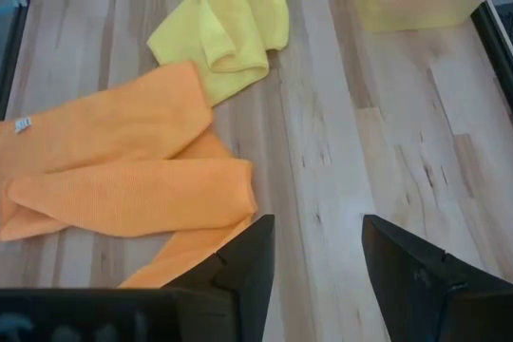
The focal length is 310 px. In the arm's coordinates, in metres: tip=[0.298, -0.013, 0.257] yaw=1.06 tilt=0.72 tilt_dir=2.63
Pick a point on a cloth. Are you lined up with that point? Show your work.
Cloth: pixel (119, 167)
Going straight down, the gripper lands at: (297, 271)
Error right in the image ≈ -0.221 m
Error up in the image ≈ 0.119 m
Image right, in the arm's axes = (cos(yaw), sin(yaw)) = (cos(1.06), sin(1.06)) = (0.489, 0.872)
Image up, in the arm's axes = (-sin(yaw), cos(yaw)) = (-0.872, 0.489)
Move = error right · image right + error up · image up = -0.221 · (0.489, 0.872) + 0.119 · (-0.872, 0.489) = (-0.212, -0.135) m
Goal = tip + move = (0.298, -0.013) + (-0.212, -0.135) = (0.086, -0.148) m
Length of the move = √((-0.212)² + (-0.135)²) = 0.251 m
Lined up (within 0.02 m)? 0.251 ≥ 0.02, so no
